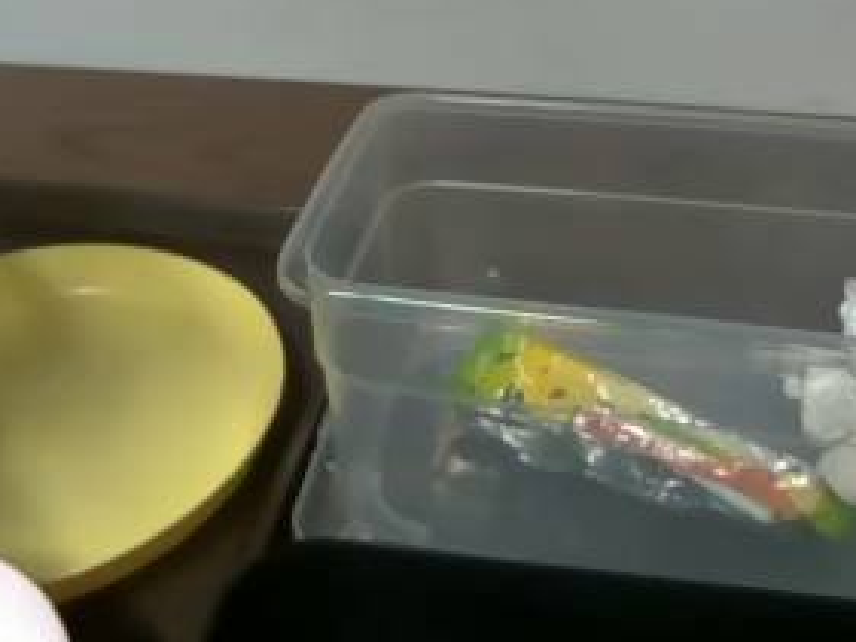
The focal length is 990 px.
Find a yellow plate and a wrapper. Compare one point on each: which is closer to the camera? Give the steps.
Yellow plate: pixel (38, 397), depth ≈ 36.5 cm
Wrapper: pixel (580, 421), depth ≈ 28.1 cm
Comparison: 28.1 < 36.5
Answer: wrapper
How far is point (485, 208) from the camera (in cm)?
36.5
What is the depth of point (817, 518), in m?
0.277
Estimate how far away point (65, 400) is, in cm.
36.3
